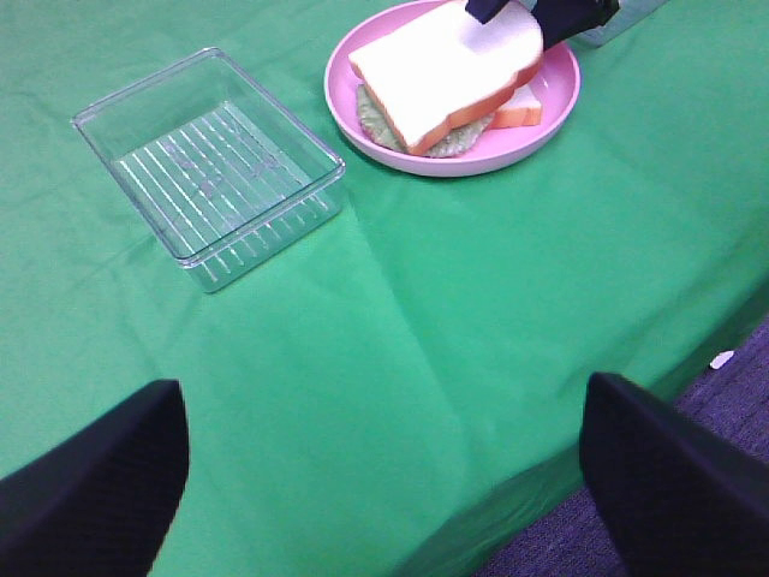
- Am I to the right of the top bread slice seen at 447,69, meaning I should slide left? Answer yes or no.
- No
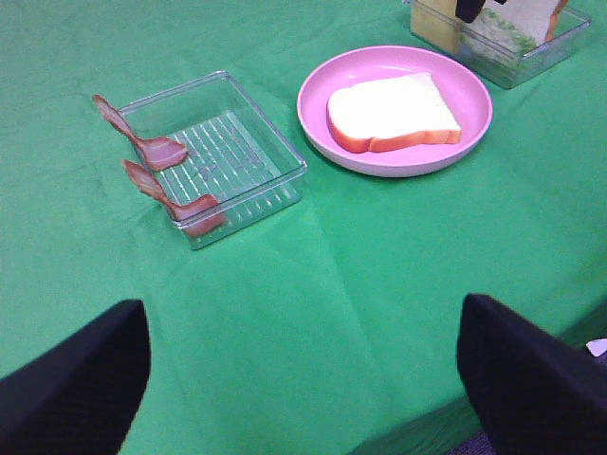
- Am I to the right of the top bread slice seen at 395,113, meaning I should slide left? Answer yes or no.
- No
